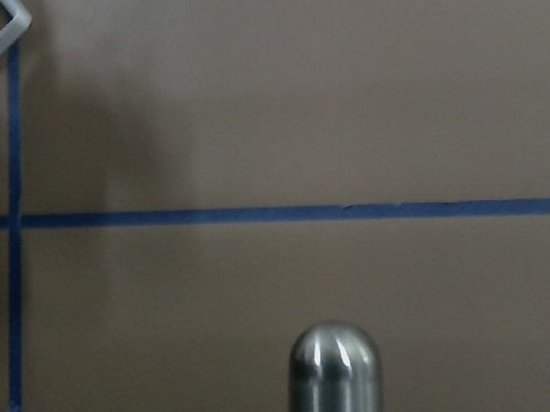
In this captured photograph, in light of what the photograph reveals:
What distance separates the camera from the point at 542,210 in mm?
298

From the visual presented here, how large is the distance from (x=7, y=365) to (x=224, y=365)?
0.144m

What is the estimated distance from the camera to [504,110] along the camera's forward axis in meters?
0.303

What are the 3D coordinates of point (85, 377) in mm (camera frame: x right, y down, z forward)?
(-118, 107, 348)

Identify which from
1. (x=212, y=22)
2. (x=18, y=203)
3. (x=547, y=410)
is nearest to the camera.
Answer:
(x=547, y=410)

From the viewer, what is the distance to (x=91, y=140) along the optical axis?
1.158 feet

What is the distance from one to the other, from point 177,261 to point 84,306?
0.067 m

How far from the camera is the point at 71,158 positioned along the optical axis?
0.355 metres

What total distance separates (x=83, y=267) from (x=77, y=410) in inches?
3.48

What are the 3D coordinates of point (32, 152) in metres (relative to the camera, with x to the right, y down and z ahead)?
(-0.157, -0.035, 0.361)

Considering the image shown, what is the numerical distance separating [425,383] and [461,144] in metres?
0.137

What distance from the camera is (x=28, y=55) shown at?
36.3cm

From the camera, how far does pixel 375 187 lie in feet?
1.037

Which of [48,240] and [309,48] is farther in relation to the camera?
[48,240]

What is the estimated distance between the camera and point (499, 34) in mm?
305

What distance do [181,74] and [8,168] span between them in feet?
0.429

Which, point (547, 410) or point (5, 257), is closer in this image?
point (547, 410)

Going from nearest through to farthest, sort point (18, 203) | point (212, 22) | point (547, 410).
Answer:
1. point (547, 410)
2. point (212, 22)
3. point (18, 203)

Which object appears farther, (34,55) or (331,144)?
(34,55)

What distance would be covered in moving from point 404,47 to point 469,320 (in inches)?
6.32

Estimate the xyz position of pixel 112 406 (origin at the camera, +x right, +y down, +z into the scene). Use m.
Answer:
(-0.100, 0.124, 0.344)

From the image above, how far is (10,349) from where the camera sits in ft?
1.179

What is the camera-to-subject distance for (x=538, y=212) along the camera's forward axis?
0.978ft
